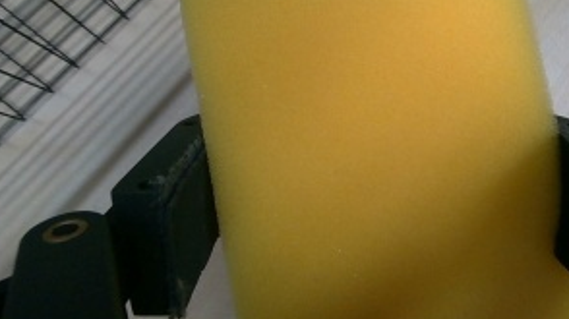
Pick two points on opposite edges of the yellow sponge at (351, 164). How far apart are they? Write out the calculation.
Real size ≈ 6.7 cm
Edge pixels: (216, 189), (553, 129)
Size in pixels = √((553 − 216)² + (189 − 129)²) = 342 px
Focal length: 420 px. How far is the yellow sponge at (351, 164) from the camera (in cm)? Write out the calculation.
Depth = focal length × real size / size in pixels = 420 × 6.7 / 342 = 8.2 cm
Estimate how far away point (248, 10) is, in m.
0.077
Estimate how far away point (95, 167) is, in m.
0.160
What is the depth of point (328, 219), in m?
0.077
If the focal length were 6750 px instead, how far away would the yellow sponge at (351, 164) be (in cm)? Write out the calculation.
Depth = focal length × real size / size in pixels = 6750 × 6.7 / 342 = 132.2 cm
